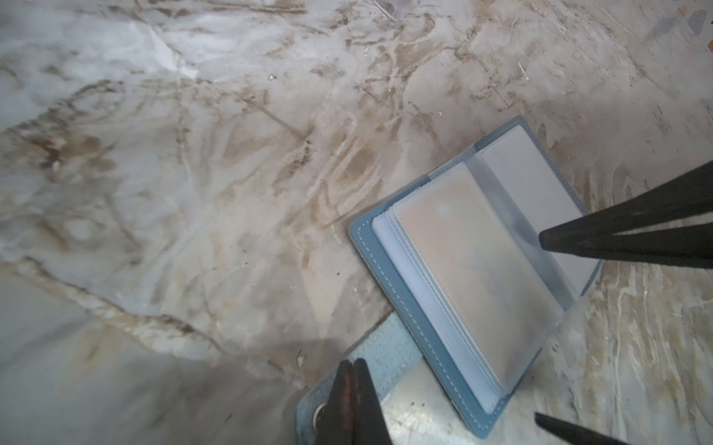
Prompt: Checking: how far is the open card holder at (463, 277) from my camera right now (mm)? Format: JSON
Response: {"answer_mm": 121}

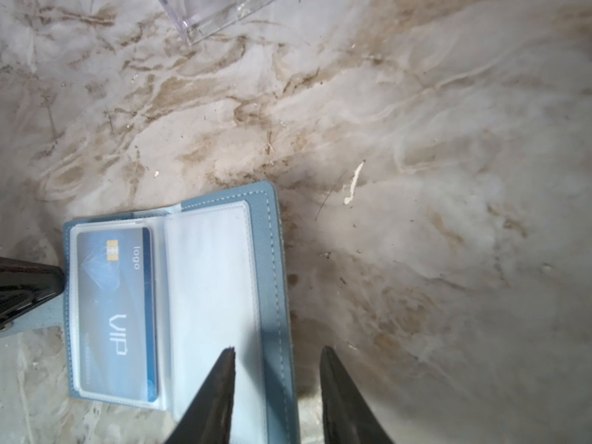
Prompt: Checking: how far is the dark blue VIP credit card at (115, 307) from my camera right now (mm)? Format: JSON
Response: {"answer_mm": 131}

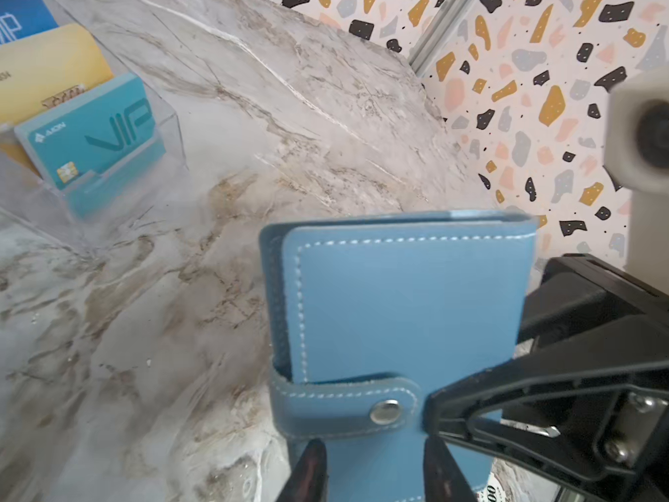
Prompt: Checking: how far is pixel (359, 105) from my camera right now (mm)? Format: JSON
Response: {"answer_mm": 510}

